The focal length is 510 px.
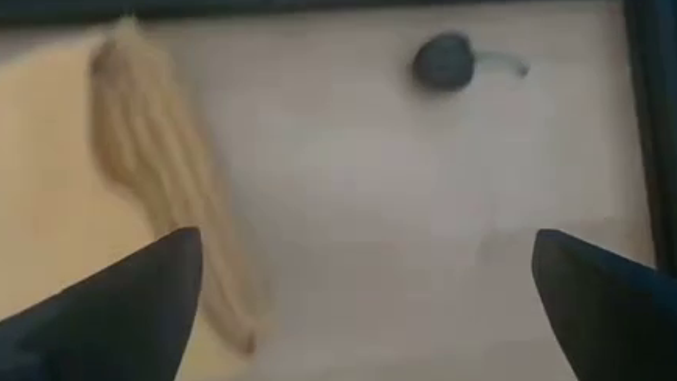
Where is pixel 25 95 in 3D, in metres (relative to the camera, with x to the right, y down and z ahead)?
(-0.099, -0.030, 0.155)

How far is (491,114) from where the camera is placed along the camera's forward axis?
224 mm

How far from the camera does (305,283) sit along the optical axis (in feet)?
0.691

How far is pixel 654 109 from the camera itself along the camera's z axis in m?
0.222

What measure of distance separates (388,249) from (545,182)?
7.8 centimetres

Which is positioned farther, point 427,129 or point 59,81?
point 427,129

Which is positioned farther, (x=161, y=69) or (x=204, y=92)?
(x=204, y=92)

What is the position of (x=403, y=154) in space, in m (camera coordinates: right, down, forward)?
(0.028, -0.016, 0.218)

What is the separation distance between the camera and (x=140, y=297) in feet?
0.233

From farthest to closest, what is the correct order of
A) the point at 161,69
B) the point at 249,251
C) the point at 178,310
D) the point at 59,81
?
the point at 249,251 → the point at 161,69 → the point at 59,81 → the point at 178,310

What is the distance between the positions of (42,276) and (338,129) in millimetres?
123

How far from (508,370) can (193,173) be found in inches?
6.14

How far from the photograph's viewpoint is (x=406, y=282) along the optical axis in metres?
0.216

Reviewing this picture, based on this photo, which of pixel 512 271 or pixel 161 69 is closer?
pixel 161 69

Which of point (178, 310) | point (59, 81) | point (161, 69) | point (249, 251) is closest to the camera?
point (178, 310)

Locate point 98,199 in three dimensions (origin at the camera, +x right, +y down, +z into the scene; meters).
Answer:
(-0.077, 0.003, 0.160)

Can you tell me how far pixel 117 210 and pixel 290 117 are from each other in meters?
0.081

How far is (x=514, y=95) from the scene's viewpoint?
0.225 meters

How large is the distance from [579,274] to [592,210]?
6.16 inches

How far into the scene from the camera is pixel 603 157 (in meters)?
0.229

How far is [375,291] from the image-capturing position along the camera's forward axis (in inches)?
8.42

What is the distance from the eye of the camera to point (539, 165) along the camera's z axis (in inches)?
8.86

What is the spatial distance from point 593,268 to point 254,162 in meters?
0.150
